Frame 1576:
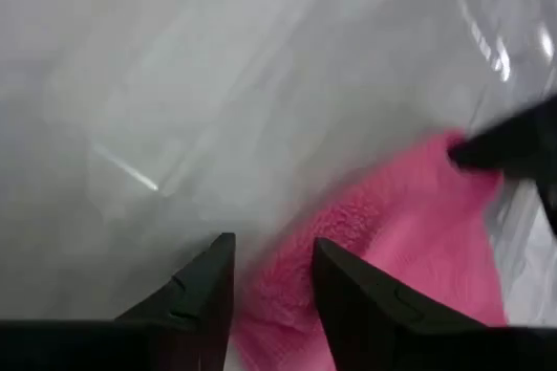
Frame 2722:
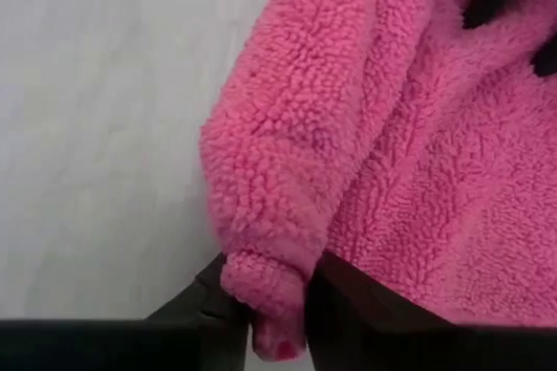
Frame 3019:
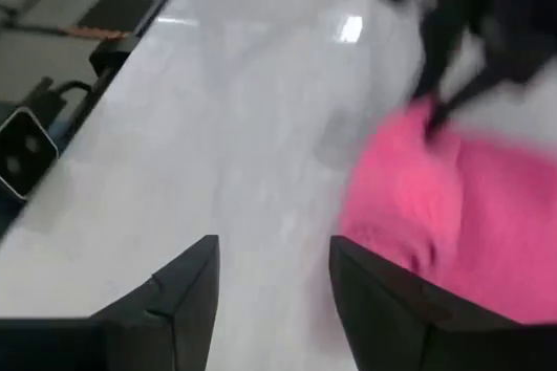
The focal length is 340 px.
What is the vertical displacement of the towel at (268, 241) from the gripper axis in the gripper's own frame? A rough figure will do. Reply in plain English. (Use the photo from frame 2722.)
The up/down offset of the towel at (268, 241) from the tool axis, in the gripper's frame, is 2 cm up.
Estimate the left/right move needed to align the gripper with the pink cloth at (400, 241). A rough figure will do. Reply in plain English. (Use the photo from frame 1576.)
The left-right offset of the pink cloth at (400, 241) with respect to the end effector is 5 cm to the right.
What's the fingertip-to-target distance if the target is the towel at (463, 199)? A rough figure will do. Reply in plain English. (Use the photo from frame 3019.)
From the end effector fingertips to the towel at (463, 199) it is 15 cm.
